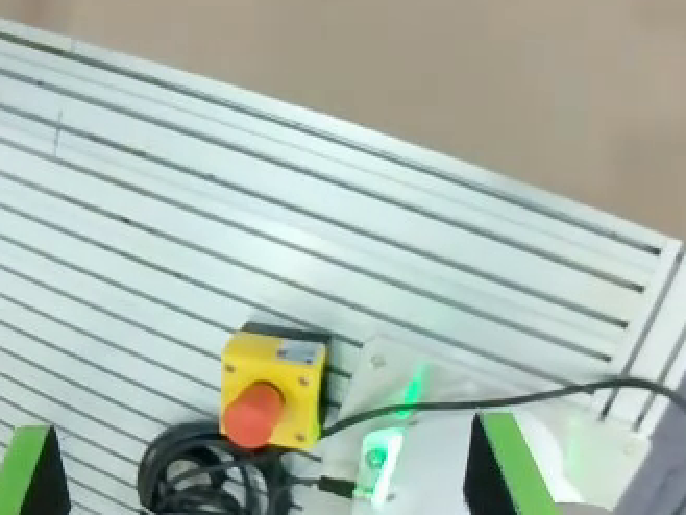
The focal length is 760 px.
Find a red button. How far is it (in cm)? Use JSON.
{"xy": [251, 415], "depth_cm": 52.0}
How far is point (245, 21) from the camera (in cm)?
39.4
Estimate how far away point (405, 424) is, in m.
0.56
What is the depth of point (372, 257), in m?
0.56
